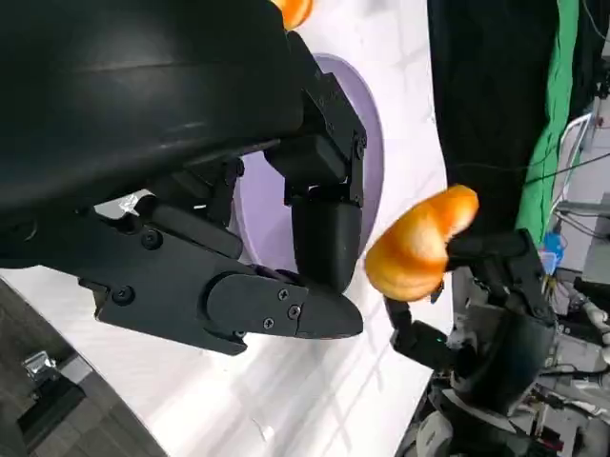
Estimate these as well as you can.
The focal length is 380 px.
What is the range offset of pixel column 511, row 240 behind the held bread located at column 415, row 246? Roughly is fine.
4 cm
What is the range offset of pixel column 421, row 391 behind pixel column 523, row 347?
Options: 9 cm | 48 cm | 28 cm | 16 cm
48 cm
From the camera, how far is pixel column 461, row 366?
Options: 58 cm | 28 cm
28 cm
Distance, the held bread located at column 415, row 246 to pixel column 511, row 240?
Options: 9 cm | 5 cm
9 cm
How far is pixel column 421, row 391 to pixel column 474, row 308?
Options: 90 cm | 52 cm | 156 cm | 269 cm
52 cm
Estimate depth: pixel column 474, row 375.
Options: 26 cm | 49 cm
26 cm
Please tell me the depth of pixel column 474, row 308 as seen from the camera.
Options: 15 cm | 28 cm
28 cm
